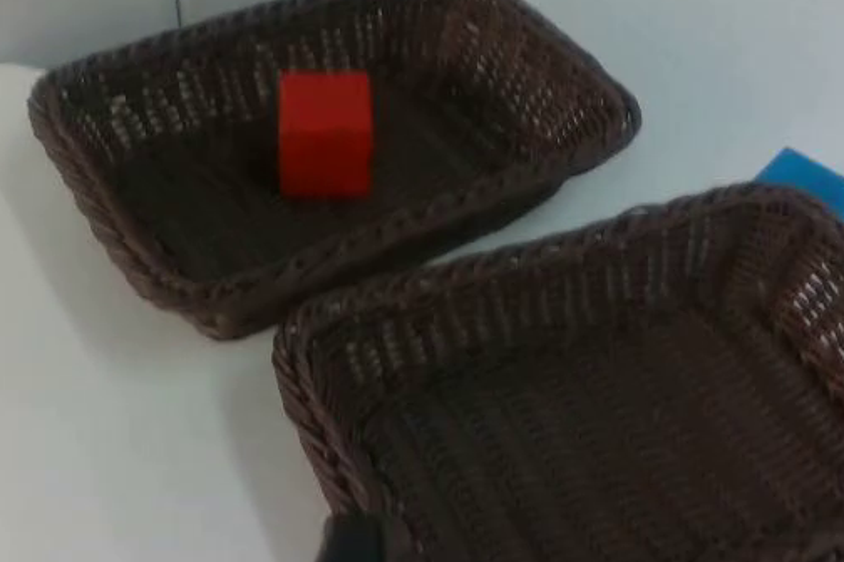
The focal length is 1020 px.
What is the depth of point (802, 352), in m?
0.518
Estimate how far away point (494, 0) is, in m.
0.615
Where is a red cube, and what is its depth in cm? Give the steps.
Location: (325, 107)
Edge pixels: (325, 74), (325, 196)
Size in the image = 196 − 74 = 122 px
Real size ≈ 6.5 cm
Distance = focal length × real size / size in the image = 1020 × 6.5 / 122 = 54.3 cm
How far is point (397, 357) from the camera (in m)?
0.492
